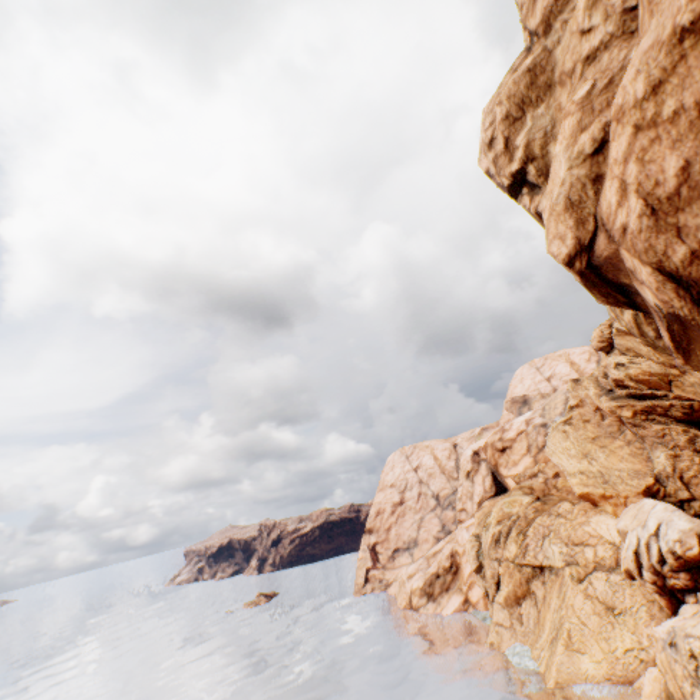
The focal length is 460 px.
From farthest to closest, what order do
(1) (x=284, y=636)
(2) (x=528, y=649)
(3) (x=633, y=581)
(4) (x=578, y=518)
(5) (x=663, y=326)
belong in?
(1) (x=284, y=636), (4) (x=578, y=518), (2) (x=528, y=649), (3) (x=633, y=581), (5) (x=663, y=326)

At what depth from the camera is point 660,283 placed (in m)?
5.51

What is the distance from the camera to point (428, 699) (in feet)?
158

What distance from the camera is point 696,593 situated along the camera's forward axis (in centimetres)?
4024

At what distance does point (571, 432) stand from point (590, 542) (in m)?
12.9

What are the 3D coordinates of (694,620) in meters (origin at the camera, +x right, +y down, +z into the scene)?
(26.31, 20.41, 34.45)

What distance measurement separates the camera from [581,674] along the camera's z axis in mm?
43857

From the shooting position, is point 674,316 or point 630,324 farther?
point 630,324

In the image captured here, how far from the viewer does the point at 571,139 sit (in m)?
6.88

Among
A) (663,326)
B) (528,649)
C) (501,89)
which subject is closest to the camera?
(663,326)

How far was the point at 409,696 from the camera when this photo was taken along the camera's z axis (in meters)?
49.8

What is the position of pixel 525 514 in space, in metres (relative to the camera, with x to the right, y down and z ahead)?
(24.15, 22.13, 62.46)

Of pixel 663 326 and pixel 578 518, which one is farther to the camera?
pixel 578 518

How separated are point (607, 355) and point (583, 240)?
47858 mm

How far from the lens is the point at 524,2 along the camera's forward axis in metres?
10.4

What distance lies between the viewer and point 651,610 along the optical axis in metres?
44.0

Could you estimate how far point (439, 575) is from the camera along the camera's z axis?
255 feet

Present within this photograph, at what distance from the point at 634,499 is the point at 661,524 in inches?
308

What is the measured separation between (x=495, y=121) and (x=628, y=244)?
651cm

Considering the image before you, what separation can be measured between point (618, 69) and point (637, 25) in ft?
2.22

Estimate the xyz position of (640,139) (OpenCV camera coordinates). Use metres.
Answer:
(3.54, -2.57, 5.24)

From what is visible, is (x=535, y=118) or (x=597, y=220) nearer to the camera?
(x=597, y=220)

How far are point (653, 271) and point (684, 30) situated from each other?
104 inches
